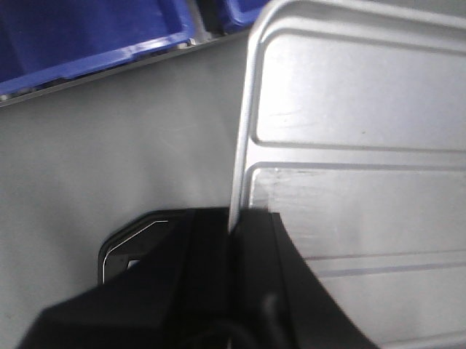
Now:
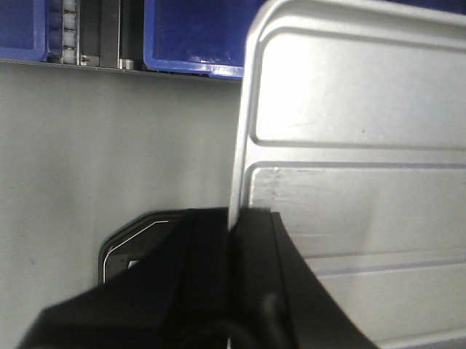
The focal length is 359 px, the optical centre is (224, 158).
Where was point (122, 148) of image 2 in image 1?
[122, 147]
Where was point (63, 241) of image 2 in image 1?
[63, 240]
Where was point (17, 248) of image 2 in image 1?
[16, 248]
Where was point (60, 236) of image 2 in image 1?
[60, 236]
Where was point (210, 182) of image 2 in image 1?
[210, 182]
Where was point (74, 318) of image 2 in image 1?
on the gripper
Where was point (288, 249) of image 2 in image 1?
on the gripper
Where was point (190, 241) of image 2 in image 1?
on the gripper
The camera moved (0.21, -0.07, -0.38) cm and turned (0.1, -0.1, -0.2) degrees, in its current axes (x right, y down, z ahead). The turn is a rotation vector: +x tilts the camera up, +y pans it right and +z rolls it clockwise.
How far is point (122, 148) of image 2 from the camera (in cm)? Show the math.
Same point in image 1: (122, 147)
Lens distortion: small
Without the rotation = (122, 147) rotated by (-0.1, 0.1, 0.2) degrees = (123, 147)
Parallax in x = 123 - 122 = 1 px, too small to triangulate
Depth ≈ 98.5 cm
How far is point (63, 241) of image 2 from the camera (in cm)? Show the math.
Same point in image 1: (63, 240)
Lens distortion: small
Without the rotation = (63, 240) rotated by (-0.1, 0.1, 0.2) degrees = (63, 240)
Parallax in y = 240 - 241 = -1 px, too small to triangulate
Depth ≈ 98.1 cm
